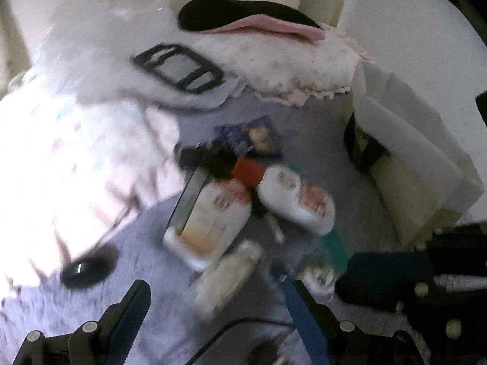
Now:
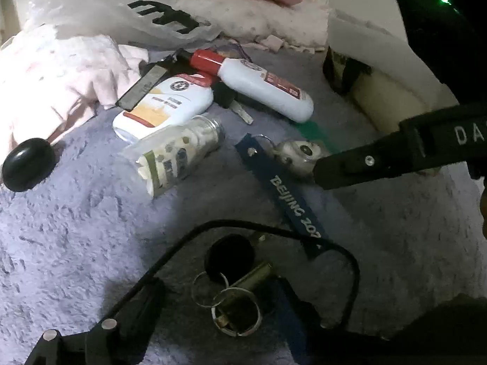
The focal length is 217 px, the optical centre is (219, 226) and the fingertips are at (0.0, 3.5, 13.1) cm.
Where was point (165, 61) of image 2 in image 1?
[201, 152]
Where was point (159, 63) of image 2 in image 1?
[198, 160]
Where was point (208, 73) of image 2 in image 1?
[246, 185]
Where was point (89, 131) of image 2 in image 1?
[139, 236]
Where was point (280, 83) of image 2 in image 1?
[311, 199]
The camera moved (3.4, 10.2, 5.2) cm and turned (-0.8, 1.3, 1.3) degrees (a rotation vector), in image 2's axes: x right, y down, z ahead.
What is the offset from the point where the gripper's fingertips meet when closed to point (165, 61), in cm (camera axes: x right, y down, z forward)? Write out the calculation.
In image 1: (201, 152)
Lens distortion: too large to triangulate
Estimated depth ~ 18.1 cm
Right of the camera ~ -6.0 cm
Down from the camera ~ -18.1 cm
Offset = (right, down, depth) - fingertips = (-6.0, -18.1, 18.1) - (0.0, 3.5, 13.1) = (-6.0, -21.6, 5.0) cm
Is that point where the fingertips would close? no
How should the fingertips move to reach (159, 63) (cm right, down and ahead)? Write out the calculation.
In image 1: (198, 160)
Lens distortion: too large to triangulate
Estimated depth ~ 17.3 cm
Right of the camera ~ -6.3 cm
Down from the camera ~ -16.9 cm
Offset = (right, down, depth) - fingertips = (-6.3, -16.9, 17.3) - (0.0, 3.5, 13.1) = (-6.3, -20.4, 4.2) cm
Is that point where the fingertips would close? no
